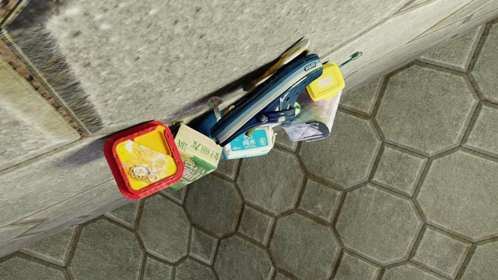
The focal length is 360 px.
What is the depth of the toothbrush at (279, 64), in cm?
63.0
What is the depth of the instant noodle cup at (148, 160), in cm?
64.3
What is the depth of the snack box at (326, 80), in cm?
90.3
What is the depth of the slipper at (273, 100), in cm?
65.9
